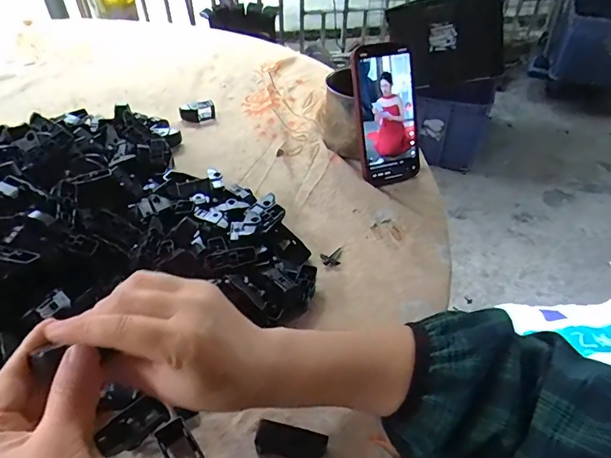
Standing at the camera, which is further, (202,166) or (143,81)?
(143,81)

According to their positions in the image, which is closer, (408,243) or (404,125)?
(408,243)

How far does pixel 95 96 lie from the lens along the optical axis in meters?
0.732

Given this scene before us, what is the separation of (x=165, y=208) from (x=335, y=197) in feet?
0.642

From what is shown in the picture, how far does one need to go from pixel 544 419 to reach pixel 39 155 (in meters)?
0.491

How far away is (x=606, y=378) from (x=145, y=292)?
0.958 ft

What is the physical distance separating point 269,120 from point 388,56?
0.665ft

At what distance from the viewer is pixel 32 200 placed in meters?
0.377

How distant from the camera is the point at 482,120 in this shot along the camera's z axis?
2.095 meters

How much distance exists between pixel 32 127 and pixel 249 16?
7.989ft

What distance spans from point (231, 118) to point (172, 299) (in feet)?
1.578

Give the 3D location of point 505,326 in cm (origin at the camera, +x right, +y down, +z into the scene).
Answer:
(14.1, 6.9, 31.0)

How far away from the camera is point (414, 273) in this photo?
0.442m

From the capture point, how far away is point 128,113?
0.584m

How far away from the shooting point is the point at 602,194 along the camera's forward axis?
1964 mm

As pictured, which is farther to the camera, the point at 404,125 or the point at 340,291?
the point at 404,125

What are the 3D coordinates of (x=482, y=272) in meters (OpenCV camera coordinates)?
(0.627, 0.155, 1.562)

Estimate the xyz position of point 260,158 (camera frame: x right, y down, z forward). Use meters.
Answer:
(-0.061, -0.094, 0.588)

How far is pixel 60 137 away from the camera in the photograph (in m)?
0.457

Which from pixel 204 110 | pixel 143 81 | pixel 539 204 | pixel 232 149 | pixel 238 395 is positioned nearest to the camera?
pixel 238 395

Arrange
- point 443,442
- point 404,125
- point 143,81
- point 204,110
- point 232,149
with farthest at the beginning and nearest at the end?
point 143,81 > point 204,110 > point 232,149 > point 404,125 > point 443,442

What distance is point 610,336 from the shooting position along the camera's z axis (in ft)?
4.059

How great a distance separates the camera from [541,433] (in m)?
0.276
